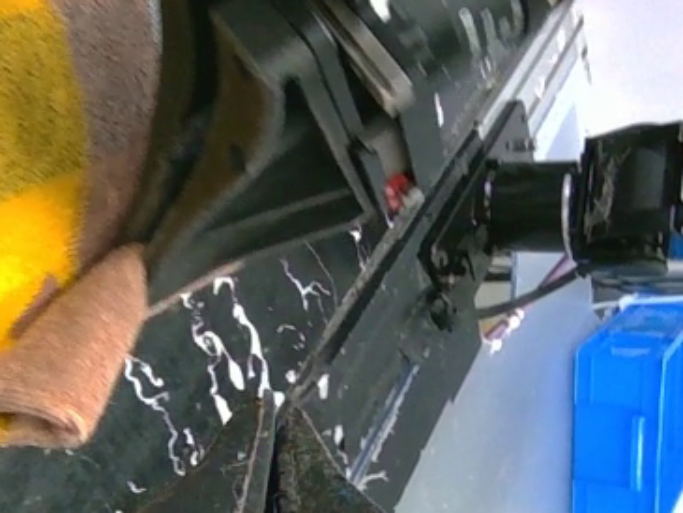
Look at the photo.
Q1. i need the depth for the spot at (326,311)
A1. about 40.6 centimetres

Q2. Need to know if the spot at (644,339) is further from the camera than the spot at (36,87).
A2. yes

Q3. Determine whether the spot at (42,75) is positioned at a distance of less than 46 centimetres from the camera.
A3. yes

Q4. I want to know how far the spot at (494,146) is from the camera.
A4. about 59.1 centimetres

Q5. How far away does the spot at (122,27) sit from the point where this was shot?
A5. about 25.9 centimetres

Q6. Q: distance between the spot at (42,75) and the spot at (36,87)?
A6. about 0.4 centimetres

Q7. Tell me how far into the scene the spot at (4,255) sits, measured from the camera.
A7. about 22.1 centimetres

